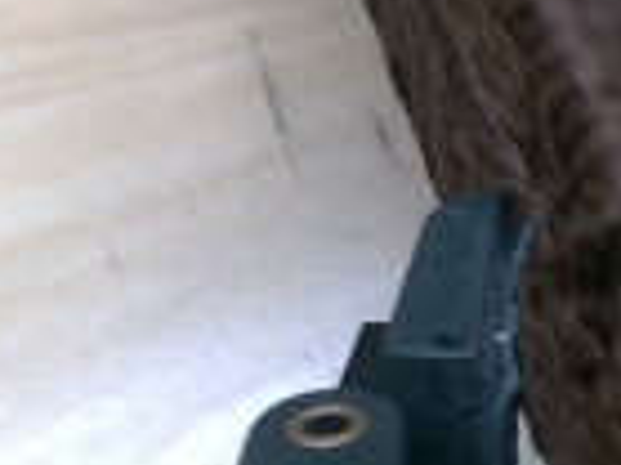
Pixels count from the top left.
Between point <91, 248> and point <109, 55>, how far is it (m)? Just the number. 0.048
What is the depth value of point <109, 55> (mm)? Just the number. 244
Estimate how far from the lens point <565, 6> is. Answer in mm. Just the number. 92
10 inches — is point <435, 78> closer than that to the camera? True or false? true
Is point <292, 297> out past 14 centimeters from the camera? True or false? true
